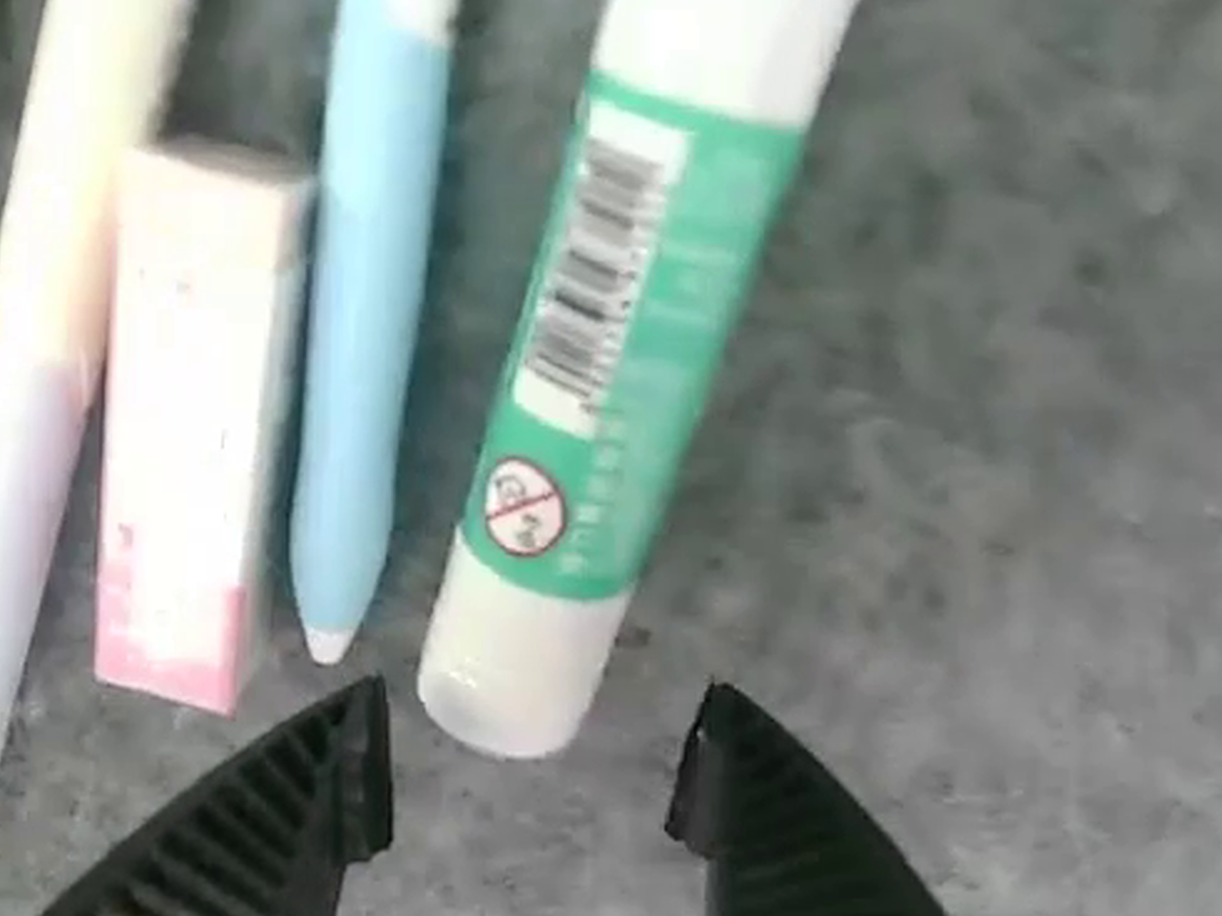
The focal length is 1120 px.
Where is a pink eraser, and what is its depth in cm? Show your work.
Pixel: (192, 421)
Edge pixels: (173, 701), (219, 148)
Span in the image = sqrt((219 - 173)^2 + (701 - 148)^2) = 555 px
True span ≈ 6.0 cm
Depth = focal length * true span / span in the image = 1120 * 6.0 / 555 = 12.1 cm
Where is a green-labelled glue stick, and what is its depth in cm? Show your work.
Pixel: (628, 344)
Edge pixels: (521, 318), (713, 372)
Span in the image = sqrt((713 - 521)^2 + (372 - 318)^2) = 199 px
True span ≈ 1.9 cm
Depth = focal length * true span / span in the image = 1120 * 1.9 / 199 = 10.7 cm
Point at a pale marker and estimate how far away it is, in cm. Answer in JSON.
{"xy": [46, 421], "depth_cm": 11.9}
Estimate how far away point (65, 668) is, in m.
0.146
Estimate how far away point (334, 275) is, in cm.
10.8
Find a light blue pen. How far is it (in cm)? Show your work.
Pixel: (367, 322)
Edge pixels: (311, 295), (420, 308)
Span in the image = sqrt((420 - 311)^2 + (308 - 295)^2) = 110 px
True span ≈ 1.1 cm
Depth = focal length * true span / span in the image = 1120 * 1.1 / 110 = 11.2 cm
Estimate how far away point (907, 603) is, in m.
0.134
